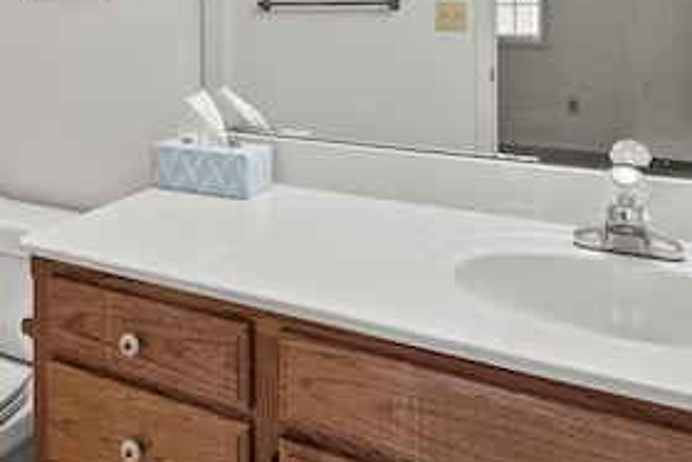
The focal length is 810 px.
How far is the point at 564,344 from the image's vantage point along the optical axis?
1023 millimetres

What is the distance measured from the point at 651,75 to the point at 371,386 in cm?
80

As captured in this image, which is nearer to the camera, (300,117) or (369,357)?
(369,357)

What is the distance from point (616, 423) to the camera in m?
0.98

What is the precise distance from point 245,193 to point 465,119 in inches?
18.1

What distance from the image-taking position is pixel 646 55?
151cm

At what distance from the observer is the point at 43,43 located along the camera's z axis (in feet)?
6.70

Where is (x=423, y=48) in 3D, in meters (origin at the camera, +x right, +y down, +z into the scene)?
(0.15, -0.37, 1.67)

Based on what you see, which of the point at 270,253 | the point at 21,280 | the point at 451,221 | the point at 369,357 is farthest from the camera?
the point at 21,280

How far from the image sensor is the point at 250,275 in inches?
47.2

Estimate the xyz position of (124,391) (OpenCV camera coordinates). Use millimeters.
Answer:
(-345, 247, 1266)

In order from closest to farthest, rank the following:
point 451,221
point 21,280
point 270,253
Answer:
point 270,253, point 451,221, point 21,280

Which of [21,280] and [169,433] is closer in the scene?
[169,433]

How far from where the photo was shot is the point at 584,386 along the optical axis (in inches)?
38.7

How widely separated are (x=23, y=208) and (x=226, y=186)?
712 mm

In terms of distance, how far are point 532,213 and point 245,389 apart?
2.29 feet

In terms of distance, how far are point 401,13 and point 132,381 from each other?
910mm

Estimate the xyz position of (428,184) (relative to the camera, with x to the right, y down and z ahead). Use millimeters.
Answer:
(157, -99, 1685)

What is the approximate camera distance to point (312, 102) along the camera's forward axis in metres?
1.79

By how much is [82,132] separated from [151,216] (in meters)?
0.67

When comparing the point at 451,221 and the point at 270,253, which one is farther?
the point at 451,221

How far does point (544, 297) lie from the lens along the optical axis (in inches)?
55.5

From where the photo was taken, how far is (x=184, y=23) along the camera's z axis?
1.87 metres
